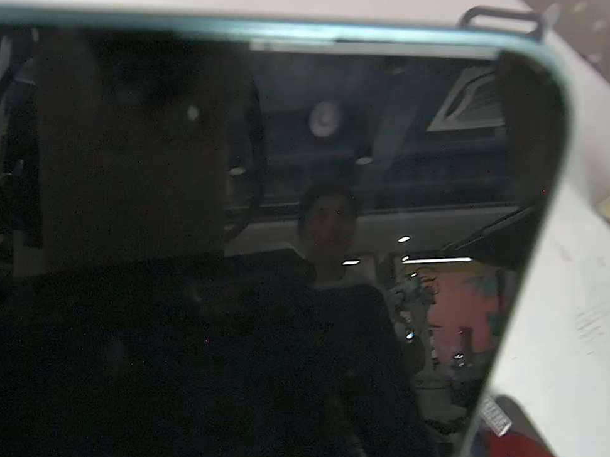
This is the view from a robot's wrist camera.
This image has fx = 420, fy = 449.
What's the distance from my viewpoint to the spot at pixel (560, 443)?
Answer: 11 inches
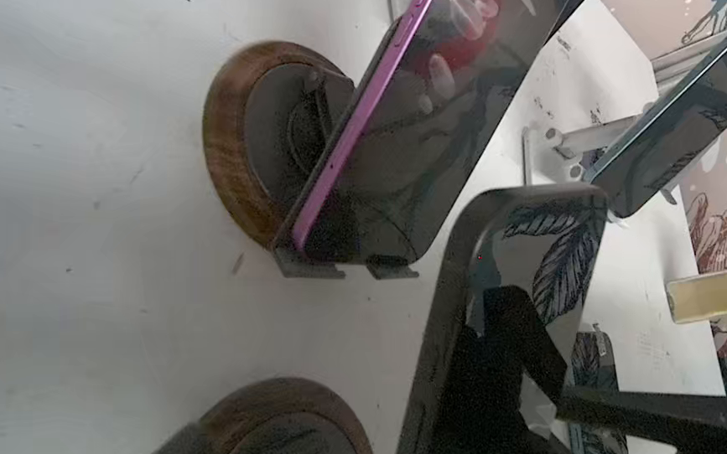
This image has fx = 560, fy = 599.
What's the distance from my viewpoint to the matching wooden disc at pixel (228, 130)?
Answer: 9 inches
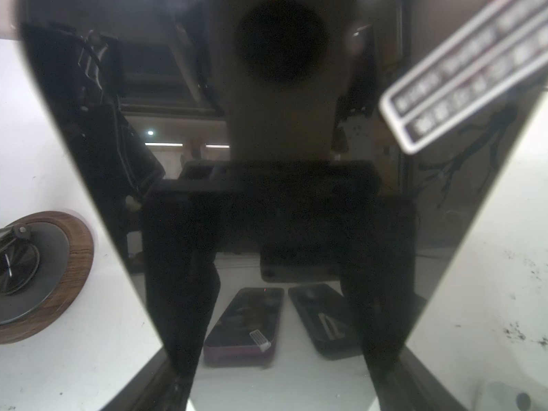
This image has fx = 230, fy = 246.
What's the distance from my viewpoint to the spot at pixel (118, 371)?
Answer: 6 inches
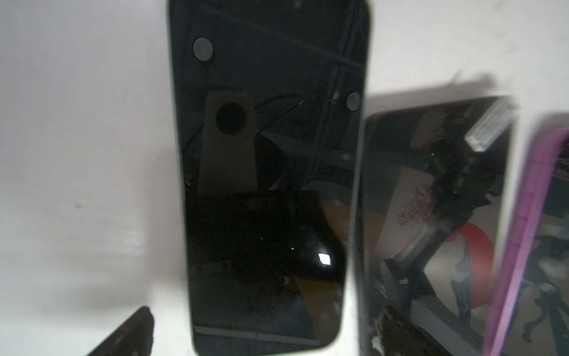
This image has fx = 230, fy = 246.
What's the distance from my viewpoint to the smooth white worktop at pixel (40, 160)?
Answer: 3 inches
